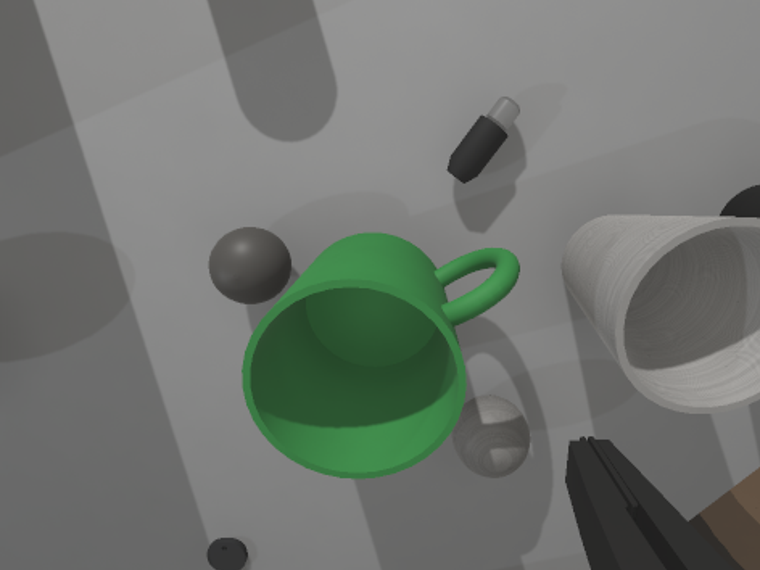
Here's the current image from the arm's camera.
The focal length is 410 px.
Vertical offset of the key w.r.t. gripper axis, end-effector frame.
20.1cm down.
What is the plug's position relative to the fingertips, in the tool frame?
Move the gripper 0.2cm left, 7.2cm up and 13.0cm forward.
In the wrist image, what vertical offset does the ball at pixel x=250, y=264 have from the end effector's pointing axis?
Go 1.6cm up.
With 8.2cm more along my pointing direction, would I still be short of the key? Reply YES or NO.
YES.
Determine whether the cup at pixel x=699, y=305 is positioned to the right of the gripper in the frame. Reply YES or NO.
YES.
